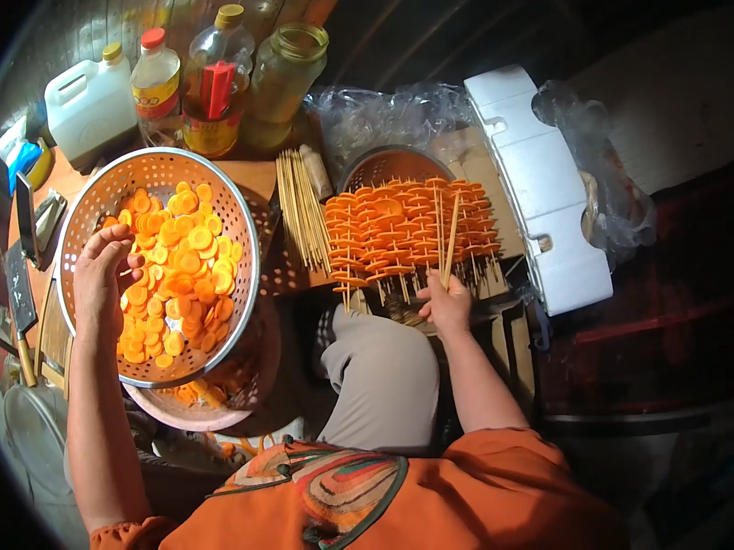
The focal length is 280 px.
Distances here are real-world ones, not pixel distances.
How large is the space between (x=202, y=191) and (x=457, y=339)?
0.469m

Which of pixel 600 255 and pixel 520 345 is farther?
pixel 520 345

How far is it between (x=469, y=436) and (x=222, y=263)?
1.451 ft

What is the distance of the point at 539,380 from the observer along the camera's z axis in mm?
1168

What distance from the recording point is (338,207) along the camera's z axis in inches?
20.23

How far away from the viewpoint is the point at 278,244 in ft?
1.599

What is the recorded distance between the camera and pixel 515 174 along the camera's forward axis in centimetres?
50.0

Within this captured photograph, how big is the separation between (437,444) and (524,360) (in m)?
0.508

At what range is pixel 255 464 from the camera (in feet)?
0.854

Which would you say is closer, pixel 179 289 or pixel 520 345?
pixel 179 289

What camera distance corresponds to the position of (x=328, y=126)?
1.947 feet

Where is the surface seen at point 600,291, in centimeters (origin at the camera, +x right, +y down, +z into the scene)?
(47.3, 4.0, 43.0)

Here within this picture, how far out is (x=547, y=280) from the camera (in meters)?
0.489

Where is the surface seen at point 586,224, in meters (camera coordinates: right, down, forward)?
(0.450, -0.101, 0.446)

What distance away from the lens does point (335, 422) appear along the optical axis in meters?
0.394

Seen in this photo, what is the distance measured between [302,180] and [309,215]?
0.074 m

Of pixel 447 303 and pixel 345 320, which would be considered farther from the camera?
pixel 345 320

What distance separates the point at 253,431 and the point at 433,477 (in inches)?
23.44

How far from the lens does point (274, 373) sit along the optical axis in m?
0.544

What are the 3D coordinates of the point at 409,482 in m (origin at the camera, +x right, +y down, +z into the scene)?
(0.031, 0.179, 0.193)

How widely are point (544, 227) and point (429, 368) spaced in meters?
0.372

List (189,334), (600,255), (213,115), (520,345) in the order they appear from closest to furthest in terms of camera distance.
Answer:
(213,115) < (189,334) < (600,255) < (520,345)

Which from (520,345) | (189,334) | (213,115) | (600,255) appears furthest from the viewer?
(520,345)
